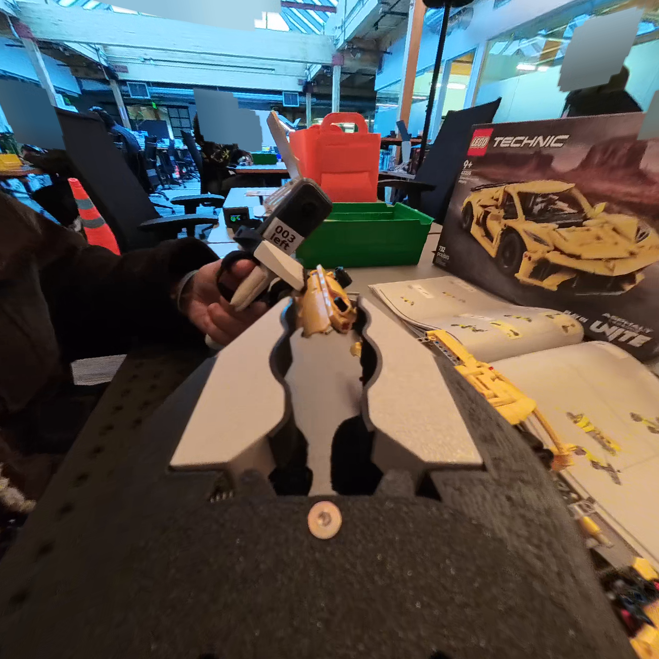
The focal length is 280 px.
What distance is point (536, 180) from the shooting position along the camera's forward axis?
1.382 ft

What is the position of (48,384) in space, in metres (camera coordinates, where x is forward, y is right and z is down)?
(0.261, -0.265, 0.052)

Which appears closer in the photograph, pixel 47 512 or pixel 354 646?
pixel 354 646

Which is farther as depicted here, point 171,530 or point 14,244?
point 14,244

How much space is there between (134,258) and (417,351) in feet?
1.241

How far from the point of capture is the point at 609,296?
0.366 m

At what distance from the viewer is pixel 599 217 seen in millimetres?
362

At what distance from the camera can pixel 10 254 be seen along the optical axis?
9.21 inches

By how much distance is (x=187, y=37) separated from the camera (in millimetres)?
4844

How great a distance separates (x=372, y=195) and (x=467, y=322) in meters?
0.893

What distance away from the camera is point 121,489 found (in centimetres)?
5.8

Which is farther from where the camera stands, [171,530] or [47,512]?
[47,512]

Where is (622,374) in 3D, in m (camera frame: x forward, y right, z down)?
(0.299, 0.317, 0.049)

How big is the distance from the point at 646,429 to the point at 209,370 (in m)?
0.385

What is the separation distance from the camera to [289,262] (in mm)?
193

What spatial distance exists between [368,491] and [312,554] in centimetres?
19.3

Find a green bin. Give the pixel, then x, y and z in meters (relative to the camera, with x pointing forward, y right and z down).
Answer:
[363,231], at (0.566, 0.070, -0.200)

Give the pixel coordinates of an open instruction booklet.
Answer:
(463, 313)

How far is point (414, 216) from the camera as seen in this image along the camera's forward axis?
0.653 meters
